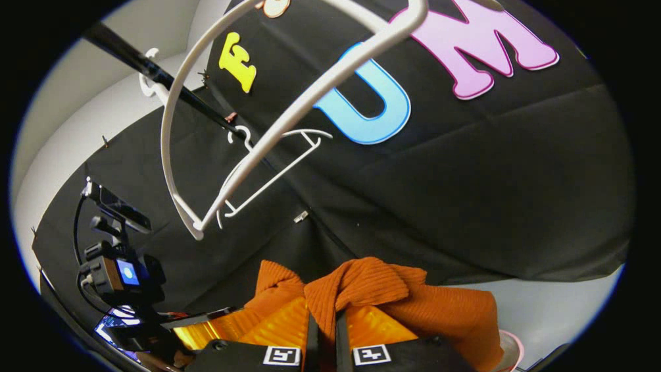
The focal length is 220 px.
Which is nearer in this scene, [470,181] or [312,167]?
[470,181]

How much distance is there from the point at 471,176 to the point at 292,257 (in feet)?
2.80

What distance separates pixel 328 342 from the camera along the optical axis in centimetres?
7.5

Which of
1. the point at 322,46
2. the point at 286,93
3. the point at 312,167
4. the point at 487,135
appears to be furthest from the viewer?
the point at 312,167

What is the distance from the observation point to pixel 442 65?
342 mm

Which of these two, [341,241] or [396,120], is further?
[341,241]

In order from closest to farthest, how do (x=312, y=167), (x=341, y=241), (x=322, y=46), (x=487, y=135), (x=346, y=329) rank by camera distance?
(x=346, y=329), (x=487, y=135), (x=322, y=46), (x=312, y=167), (x=341, y=241)

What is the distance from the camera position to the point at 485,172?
43.8 cm

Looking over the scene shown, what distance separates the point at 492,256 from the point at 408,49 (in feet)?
2.61

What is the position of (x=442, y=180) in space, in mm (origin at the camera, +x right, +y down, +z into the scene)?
(324, -23, 544)

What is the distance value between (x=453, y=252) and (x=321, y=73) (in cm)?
85.8

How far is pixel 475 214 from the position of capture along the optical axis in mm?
532

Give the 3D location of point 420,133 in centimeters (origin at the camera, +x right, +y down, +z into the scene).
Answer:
(23.6, -15.6, 50.0)

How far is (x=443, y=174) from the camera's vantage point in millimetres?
531

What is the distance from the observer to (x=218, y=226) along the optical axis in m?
0.81

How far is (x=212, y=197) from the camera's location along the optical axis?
954mm

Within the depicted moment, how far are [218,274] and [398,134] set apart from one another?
0.93 meters

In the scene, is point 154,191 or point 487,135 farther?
point 154,191

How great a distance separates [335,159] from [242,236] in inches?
22.01

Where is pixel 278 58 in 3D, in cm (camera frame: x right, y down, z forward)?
(-17.3, -50.1, 58.5)

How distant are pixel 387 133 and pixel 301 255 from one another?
75.7cm

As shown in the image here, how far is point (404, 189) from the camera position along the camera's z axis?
0.66 meters

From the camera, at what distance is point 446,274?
815mm
